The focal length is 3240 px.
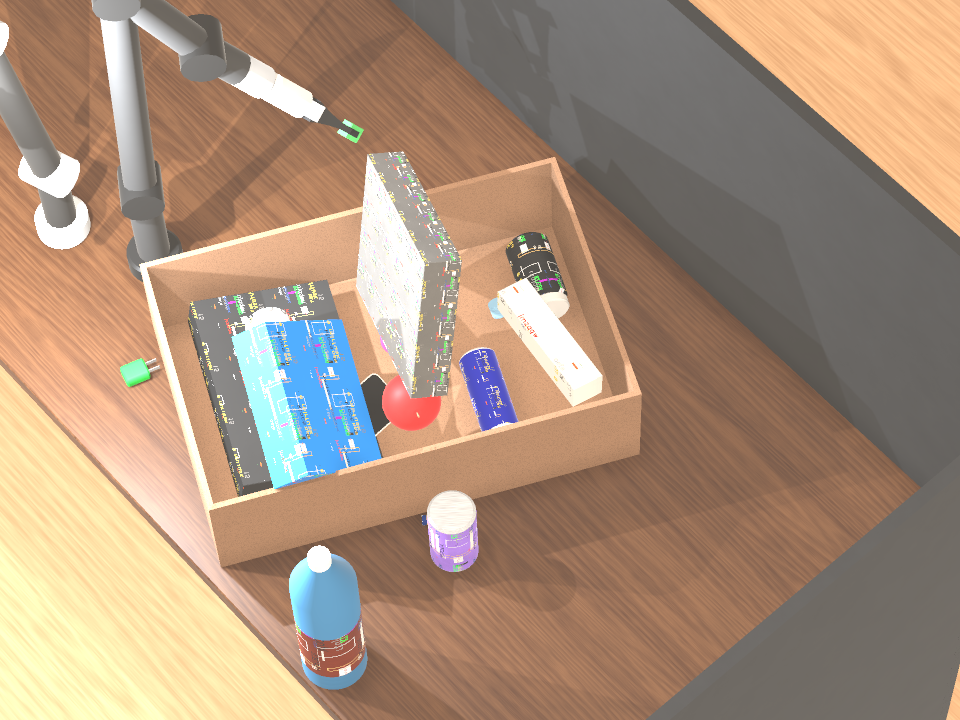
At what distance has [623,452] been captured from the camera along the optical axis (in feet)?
14.68

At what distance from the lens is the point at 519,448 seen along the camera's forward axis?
14.361 feet

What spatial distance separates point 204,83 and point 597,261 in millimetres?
663

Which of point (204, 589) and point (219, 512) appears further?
point (204, 589)

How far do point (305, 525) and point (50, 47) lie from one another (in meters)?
0.94

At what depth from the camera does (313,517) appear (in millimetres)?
4376

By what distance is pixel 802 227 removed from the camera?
4.25 meters

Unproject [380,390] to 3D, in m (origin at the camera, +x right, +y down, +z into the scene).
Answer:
(-0.136, 0.042, 4.434)

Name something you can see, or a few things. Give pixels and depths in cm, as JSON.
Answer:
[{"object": "box", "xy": [408, 274], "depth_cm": 429.1}, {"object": "plug", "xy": [137, 371], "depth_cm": 455.9}]

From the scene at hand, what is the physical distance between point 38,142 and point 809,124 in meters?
1.09

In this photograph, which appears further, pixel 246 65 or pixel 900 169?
pixel 900 169

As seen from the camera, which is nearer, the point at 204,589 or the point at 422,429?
the point at 422,429

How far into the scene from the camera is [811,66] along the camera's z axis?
19.296 ft

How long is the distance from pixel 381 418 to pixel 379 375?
0.483ft

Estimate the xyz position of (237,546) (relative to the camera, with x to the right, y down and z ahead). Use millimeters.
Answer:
(-329, 253, 4384)

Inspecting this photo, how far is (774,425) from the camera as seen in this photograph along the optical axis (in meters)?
4.51

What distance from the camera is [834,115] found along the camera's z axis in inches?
229.39

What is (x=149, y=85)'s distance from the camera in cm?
482.6
